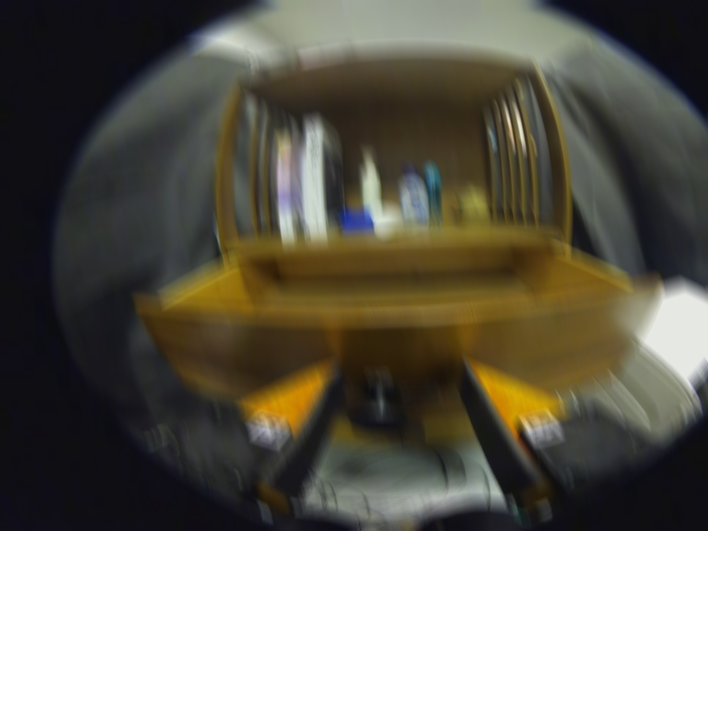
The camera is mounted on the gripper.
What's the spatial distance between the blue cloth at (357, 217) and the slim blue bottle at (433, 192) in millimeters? 191
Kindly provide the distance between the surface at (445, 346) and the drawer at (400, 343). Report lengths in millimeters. 27
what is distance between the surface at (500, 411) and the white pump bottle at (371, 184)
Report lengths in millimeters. 538
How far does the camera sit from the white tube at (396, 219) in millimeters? 340
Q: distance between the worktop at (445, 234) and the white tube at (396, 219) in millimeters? 76
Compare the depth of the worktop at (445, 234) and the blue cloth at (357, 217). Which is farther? blue cloth
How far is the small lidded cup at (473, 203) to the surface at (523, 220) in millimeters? 135
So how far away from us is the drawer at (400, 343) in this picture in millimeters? 131
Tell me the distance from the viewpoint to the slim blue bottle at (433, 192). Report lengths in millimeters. 514
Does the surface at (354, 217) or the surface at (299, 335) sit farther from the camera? surface at (354, 217)
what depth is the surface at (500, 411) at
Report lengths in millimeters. 74
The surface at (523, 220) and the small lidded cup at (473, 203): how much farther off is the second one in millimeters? 105
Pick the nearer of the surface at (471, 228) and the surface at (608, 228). surface at (471, 228)
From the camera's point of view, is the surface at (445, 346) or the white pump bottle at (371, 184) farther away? white pump bottle at (371, 184)
